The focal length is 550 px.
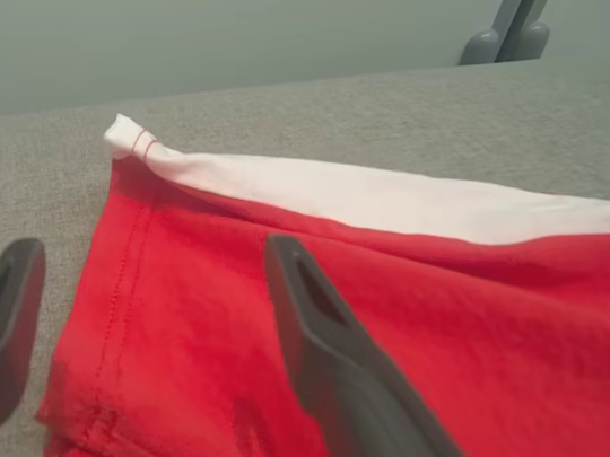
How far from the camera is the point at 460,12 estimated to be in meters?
0.671

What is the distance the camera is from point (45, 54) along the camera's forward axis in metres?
0.490

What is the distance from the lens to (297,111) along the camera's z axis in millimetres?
287

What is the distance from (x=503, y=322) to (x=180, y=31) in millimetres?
463

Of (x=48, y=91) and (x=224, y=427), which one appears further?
(x=48, y=91)

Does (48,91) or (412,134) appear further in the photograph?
(48,91)

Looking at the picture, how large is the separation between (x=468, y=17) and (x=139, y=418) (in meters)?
0.661

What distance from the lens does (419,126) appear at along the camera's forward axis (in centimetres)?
29.1

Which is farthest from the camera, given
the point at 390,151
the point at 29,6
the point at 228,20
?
the point at 228,20

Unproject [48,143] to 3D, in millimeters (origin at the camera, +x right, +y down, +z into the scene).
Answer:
(-113, -38, 231)

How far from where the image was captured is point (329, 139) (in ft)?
0.880

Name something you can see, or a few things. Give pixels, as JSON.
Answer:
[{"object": "garment", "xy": [515, 369]}]

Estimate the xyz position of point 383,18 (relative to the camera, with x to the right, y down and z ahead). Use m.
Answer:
(0.083, -0.228, 0.632)

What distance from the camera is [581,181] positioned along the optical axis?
276mm

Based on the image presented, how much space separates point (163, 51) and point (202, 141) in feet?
1.111

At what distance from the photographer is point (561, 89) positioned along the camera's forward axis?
0.354 meters

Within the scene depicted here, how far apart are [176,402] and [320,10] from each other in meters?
0.533

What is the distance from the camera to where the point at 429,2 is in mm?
643
